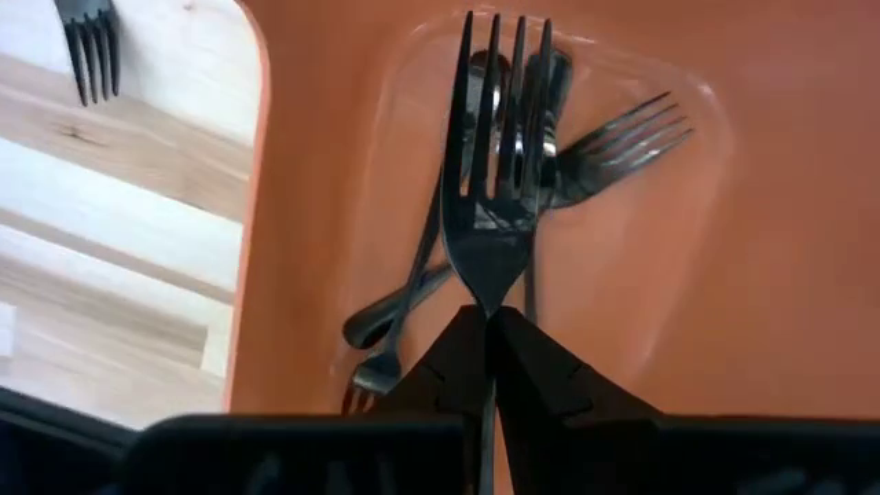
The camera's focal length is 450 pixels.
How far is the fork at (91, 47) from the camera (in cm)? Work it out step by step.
True size: about 1.9 cm
Edge pixels: (69, 53), (117, 41)
Apparent size = sqrt((117 - 69)^2 + (53 - 41)^2) = 49 px
Distance from the camera = focal length * true size / apparent size = 450 * 1.9 / 49 = 17.4 cm
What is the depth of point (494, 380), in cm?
9.3
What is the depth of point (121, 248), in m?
0.211
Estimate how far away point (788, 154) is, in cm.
16.5
